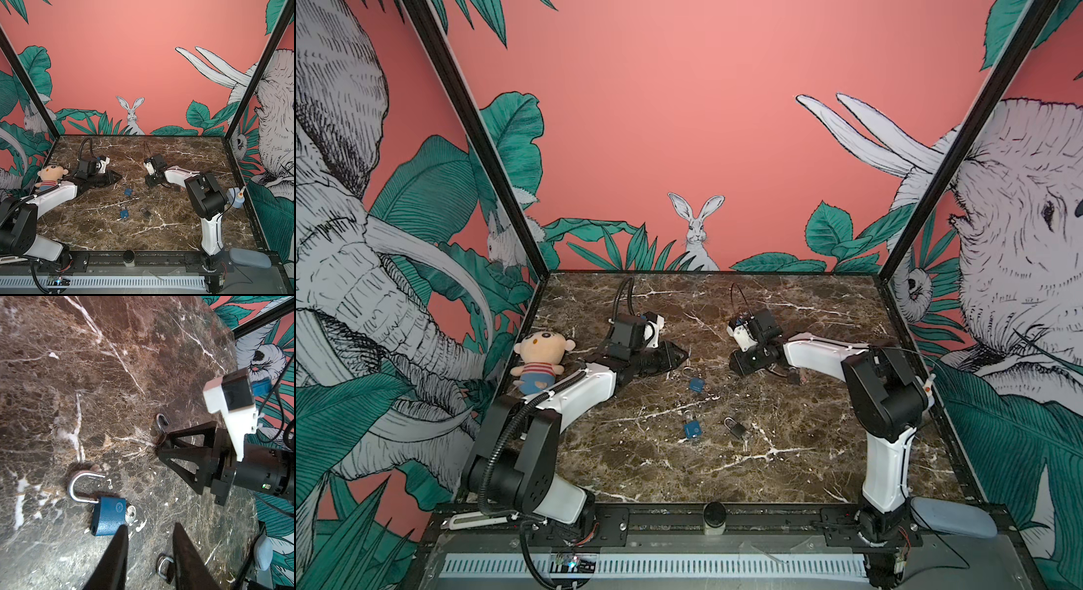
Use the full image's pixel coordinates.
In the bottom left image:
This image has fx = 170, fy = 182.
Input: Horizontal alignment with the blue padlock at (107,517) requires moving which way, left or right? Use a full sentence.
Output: With the gripper as reference, the blue padlock at (107,517) sits to the left.
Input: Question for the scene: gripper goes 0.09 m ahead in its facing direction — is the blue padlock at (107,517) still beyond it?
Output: No
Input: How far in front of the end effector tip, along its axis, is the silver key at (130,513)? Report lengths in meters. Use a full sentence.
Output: The fingertips would draw even with the silver key at (130,513) after a forward move of 0.086 m.
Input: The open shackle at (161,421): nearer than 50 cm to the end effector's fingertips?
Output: Yes
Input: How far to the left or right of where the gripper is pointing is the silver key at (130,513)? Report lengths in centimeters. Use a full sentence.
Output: The side offset from the fingertips to the silver key at (130,513) works out to 2.0 cm left.
